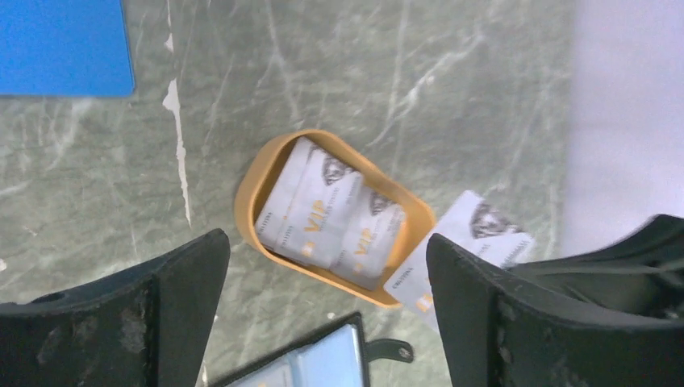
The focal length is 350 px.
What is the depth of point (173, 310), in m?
0.099
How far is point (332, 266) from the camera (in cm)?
31.8
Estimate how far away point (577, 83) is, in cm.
60.1
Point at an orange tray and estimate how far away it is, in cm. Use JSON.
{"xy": [267, 165], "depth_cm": 23.6}
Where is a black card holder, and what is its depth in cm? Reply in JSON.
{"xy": [383, 348], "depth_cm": 37.3}
